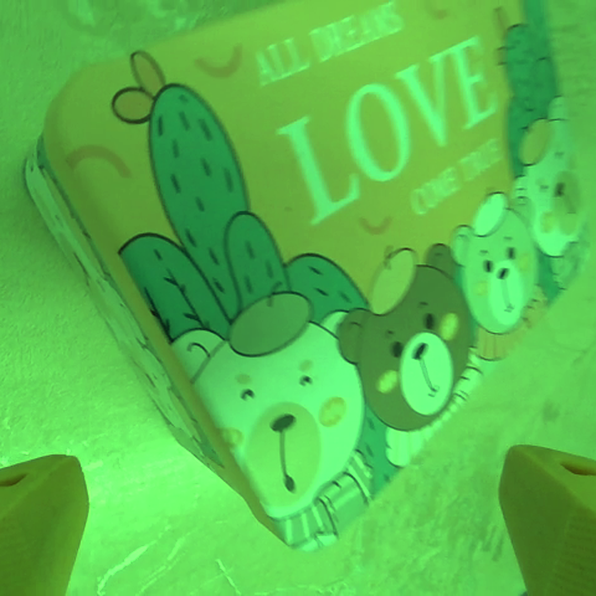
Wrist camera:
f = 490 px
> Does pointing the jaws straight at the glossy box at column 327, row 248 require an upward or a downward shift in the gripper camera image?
Up.
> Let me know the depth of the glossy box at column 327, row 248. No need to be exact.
12 cm.
